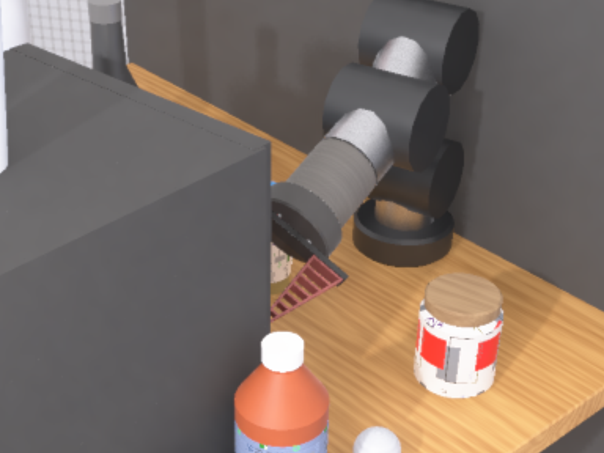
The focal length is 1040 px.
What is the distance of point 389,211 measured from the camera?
44.23 inches

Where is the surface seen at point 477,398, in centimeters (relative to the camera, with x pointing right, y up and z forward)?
(16.0, -15.7, 93.9)

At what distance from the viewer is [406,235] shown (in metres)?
1.120

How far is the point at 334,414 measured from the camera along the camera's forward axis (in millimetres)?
916

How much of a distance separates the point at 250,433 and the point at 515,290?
45.0cm

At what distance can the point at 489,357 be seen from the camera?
0.919 meters

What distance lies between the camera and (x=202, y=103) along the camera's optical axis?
58.94 inches

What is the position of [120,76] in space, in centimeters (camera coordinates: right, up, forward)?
(-16.8, 13.8, 96.7)

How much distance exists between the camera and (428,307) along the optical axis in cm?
90.9

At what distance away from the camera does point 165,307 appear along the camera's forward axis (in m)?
0.681

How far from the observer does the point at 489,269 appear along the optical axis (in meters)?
1.129

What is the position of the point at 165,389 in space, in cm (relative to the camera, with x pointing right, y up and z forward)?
(-9.4, -11.2, 71.1)

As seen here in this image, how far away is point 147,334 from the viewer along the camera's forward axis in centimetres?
67.5
